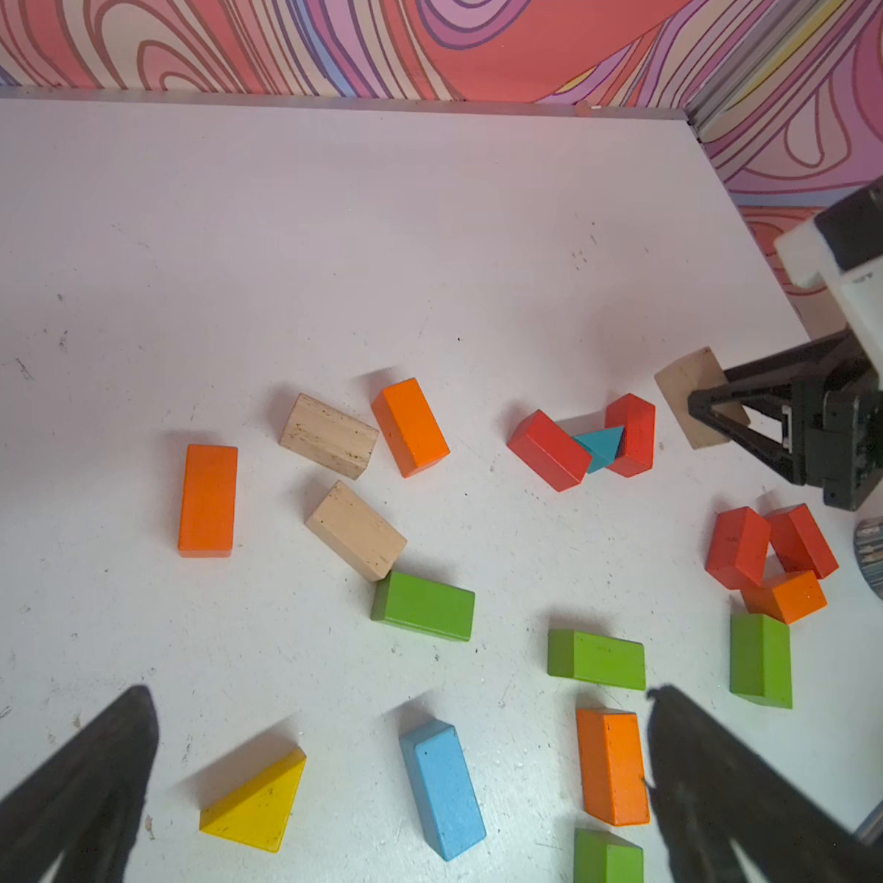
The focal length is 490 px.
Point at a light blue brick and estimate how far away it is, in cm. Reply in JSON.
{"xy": [453, 829], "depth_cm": 27.8}
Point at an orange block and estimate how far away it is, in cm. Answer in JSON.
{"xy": [208, 494], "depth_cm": 29.1}
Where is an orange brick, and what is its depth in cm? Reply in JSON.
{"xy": [414, 436], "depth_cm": 35.4}
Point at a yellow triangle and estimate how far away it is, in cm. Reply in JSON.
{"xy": [252, 811], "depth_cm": 25.2}
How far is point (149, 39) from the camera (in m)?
0.396
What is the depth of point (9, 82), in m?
0.382
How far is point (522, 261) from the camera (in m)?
0.483
